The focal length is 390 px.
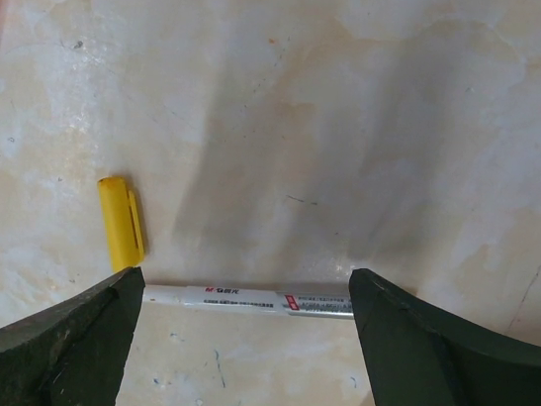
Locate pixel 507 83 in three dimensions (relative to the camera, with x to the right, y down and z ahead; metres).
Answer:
(0.078, -0.039, 0.131)

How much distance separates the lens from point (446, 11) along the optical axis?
0.414ft

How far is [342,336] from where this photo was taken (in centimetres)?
17.5

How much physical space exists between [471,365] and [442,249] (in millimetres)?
93

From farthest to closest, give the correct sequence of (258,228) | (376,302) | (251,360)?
(251,360) > (258,228) > (376,302)

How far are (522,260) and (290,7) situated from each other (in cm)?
12.8

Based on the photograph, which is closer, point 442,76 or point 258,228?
point 442,76

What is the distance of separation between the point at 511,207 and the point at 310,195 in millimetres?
74

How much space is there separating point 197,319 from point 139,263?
0.125ft

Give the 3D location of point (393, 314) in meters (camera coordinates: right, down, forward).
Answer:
(0.033, 0.030, 0.104)

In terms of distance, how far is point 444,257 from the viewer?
0.15 m

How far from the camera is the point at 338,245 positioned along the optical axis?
0.16 meters

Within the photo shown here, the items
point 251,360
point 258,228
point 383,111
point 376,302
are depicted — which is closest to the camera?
point 376,302

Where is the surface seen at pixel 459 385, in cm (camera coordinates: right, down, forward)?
(3.5, 3.4, 7.2)

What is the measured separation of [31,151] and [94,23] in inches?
2.46

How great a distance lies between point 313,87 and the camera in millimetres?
140

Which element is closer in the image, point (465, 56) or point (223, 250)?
point (465, 56)

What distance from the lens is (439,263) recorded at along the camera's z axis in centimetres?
15.7

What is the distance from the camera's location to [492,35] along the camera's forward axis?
0.416 feet

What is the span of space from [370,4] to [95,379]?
13.9 centimetres

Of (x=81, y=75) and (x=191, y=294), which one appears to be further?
(x=191, y=294)

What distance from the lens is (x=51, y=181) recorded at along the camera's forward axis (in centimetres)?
16.8

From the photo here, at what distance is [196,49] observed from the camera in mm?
140
